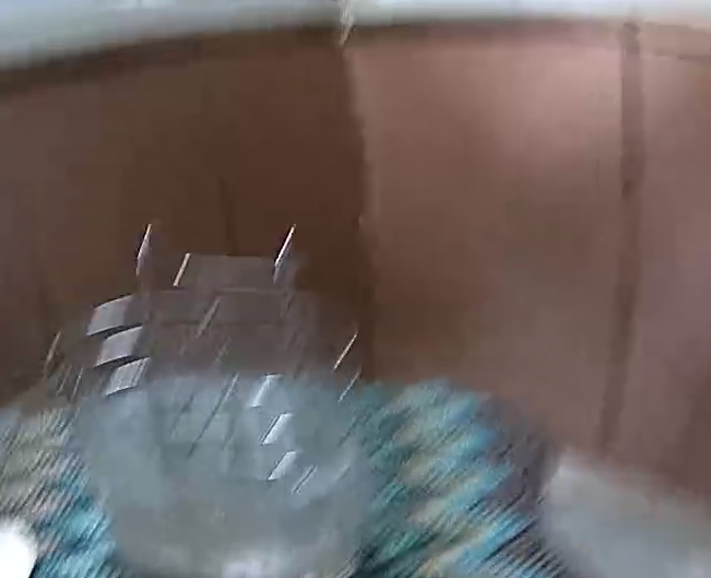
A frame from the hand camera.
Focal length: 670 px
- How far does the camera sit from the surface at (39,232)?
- 65.7 centimetres
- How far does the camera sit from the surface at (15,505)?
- 39.2 centimetres
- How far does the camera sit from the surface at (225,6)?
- 82.4 centimetres
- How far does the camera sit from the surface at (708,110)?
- 76.3 centimetres
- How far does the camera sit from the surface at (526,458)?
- 43.4 centimetres
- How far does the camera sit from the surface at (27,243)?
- 64.7 centimetres
